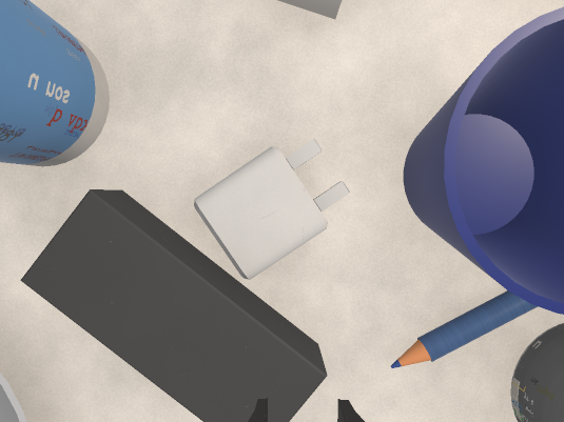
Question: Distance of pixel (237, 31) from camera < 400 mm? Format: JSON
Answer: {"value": true}

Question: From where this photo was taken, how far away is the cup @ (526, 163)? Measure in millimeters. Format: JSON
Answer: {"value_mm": 186}

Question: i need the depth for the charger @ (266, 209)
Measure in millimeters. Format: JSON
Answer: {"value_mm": 176}

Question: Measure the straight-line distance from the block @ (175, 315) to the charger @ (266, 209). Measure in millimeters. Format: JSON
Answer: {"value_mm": 56}

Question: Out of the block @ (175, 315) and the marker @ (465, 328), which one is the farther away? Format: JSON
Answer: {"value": "marker"}

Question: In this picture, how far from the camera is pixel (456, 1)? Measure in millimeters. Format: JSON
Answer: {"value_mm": 187}

